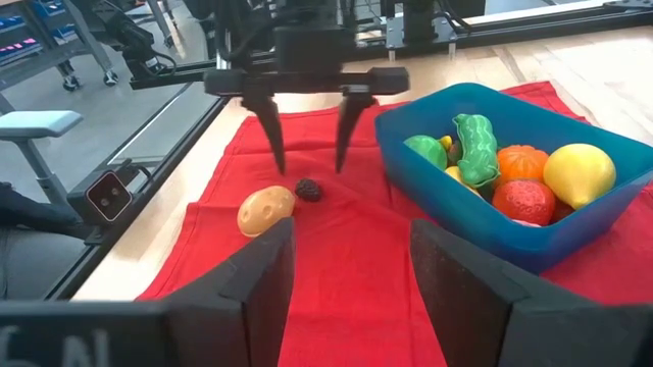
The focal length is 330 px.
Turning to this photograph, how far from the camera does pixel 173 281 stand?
290mm

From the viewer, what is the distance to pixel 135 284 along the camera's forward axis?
29.8cm

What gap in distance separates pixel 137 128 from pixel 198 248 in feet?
9.163

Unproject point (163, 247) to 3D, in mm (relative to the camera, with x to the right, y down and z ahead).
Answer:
(-163, 66, 332)

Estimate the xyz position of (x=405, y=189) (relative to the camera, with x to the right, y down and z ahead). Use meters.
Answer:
(0.077, 0.006, 0.317)

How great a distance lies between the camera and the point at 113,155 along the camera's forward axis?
2.372m

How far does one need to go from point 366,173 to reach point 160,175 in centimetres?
27.3

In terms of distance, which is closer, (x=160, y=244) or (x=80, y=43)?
(x=160, y=244)

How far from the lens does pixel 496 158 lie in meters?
0.273

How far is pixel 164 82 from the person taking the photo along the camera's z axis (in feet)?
2.456

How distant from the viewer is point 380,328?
0.738 feet

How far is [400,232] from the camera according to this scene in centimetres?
28.8

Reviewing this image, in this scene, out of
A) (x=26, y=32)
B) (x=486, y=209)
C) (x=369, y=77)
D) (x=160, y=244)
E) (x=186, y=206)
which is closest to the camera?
(x=486, y=209)

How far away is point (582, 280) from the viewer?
22.5 centimetres

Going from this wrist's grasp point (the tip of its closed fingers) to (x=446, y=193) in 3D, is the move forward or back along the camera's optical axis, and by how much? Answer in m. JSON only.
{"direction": "forward", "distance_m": 0.137}

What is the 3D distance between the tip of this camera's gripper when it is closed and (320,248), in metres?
0.189

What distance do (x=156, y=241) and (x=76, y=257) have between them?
0.082 metres

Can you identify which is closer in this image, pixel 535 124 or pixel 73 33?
pixel 535 124

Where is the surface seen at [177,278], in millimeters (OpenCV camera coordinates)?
(-132, 86, 293)

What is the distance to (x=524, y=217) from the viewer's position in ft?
0.772

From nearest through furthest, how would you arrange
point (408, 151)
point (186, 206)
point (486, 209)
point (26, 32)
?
point (486, 209), point (408, 151), point (186, 206), point (26, 32)

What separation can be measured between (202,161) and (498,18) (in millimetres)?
634

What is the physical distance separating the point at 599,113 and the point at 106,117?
11.549 feet

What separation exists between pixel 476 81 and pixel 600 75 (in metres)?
0.155

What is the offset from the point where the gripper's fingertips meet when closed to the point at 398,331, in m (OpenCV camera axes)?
(0.039, 0.082, 0.112)

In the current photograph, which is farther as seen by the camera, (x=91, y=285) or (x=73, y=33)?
(x=73, y=33)

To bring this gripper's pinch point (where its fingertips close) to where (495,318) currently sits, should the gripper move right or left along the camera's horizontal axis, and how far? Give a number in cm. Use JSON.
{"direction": "right", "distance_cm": 2.2}
